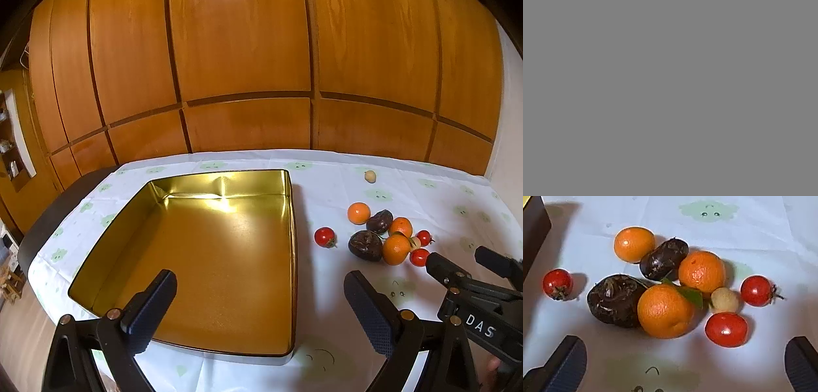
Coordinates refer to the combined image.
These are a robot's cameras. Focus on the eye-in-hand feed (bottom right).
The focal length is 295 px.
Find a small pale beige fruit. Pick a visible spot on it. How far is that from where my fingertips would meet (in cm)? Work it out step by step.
Where the fingertips would meet: pixel (687, 337), depth ≈ 12.9 cm
Small pale beige fruit: pixel (723, 300), depth ≈ 22.5 cm
Forward = object depth - fingertip depth = 22.5 - 12.9 = 9.6 cm
Right of the fingertips ≈ 2.9 cm
Down from the fingertips ≈ -0.3 cm
Total distance = √(forward² + right² + down²) = √(9.6² + 2.9² + (-0.3)²) = 10.0 cm
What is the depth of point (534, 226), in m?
0.287
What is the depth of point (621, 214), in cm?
34.6
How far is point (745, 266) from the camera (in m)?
0.279
